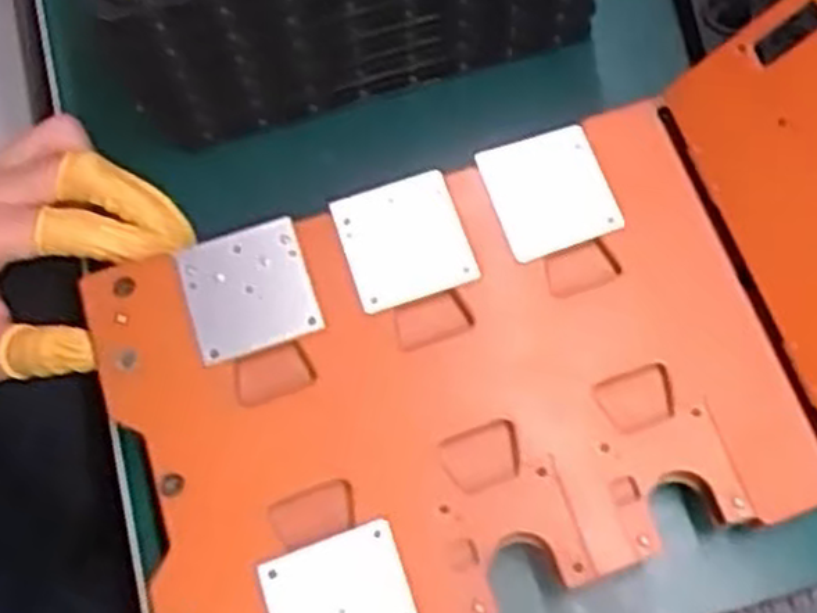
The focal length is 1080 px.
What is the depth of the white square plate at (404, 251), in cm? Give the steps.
Opposite edges: (346, 260), (461, 222)
Actual size ≈ 4.6 cm
Apparent size = √((461 - 346)² + (260 - 222)²) = 121 px
Depth = focal length · actual size / apparent size = 1080 · 4.6 / 121 = 41.1 cm
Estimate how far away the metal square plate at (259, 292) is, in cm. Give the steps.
Opposite edges: (188, 312), (308, 273)
Actual size ≈ 4.7 cm
Apparent size = √((308 - 188)² + (312 - 273)²) = 126 px
Depth = focal length · actual size / apparent size = 1080 · 4.7 / 126 = 40.3 cm
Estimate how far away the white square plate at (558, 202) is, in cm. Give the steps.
Opposite edges: (526, 138), (571, 248)
Actual size ≈ 4.7 cm
Apparent size = √((571 - 526)² + (248 - 138)²) = 119 px
Depth = focal length · actual size / apparent size = 1080 · 4.7 / 119 = 42.7 cm
